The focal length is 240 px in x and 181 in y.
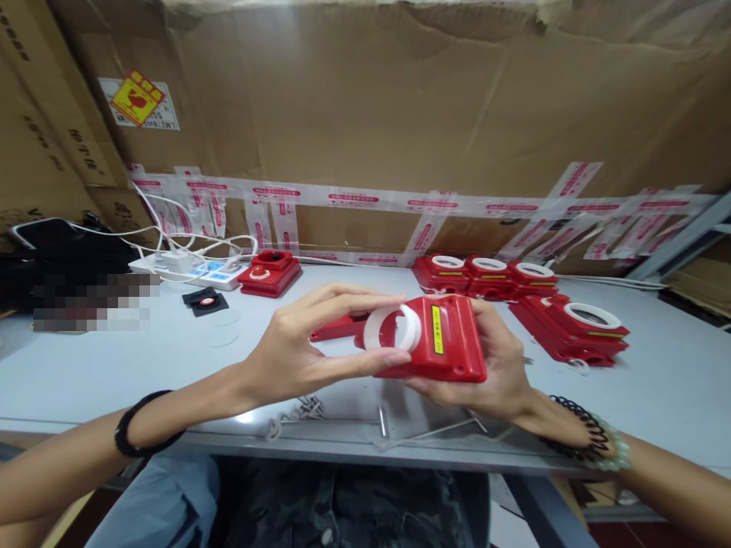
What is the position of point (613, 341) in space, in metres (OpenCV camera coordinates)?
(0.301, 0.109, 0.346)

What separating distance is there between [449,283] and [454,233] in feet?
0.42

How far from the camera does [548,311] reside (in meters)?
0.38

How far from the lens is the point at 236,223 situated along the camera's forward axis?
442mm

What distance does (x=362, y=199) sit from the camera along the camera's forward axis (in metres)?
0.41

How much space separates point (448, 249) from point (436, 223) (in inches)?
4.23

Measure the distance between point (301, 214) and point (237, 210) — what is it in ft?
0.41

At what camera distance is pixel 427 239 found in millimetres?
485

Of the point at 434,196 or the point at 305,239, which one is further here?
the point at 305,239

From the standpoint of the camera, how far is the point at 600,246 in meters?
0.53

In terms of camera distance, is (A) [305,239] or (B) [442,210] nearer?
(B) [442,210]

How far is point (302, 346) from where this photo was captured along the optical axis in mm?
144

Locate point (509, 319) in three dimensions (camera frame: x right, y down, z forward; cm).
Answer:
(22.6, 9.6, 42.5)

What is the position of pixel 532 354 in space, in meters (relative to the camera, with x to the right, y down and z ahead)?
(0.216, 0.139, 0.354)

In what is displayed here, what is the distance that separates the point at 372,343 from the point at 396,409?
0.422ft

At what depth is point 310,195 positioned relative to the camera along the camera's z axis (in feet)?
1.30

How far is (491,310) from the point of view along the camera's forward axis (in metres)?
0.19

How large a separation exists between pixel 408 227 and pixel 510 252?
9.20 inches

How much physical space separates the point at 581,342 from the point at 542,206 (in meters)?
0.28

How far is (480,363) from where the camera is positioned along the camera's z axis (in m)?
0.15
